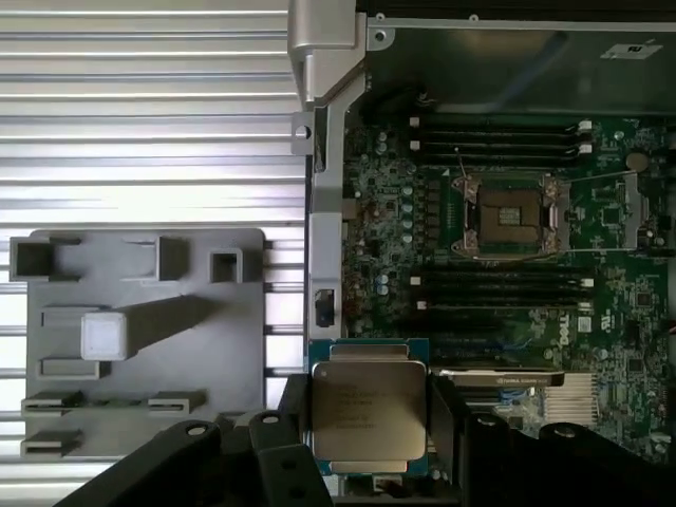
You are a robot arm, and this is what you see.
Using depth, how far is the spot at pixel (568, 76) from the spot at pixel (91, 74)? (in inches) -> About 16.2 inches
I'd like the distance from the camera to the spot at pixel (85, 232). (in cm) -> About 37.9 centimetres
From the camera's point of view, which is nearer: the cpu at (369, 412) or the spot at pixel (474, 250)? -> The cpu at (369, 412)
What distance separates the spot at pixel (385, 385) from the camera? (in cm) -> About 14.0 centimetres
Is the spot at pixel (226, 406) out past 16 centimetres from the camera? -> Yes
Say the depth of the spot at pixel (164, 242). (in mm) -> About 347 millimetres
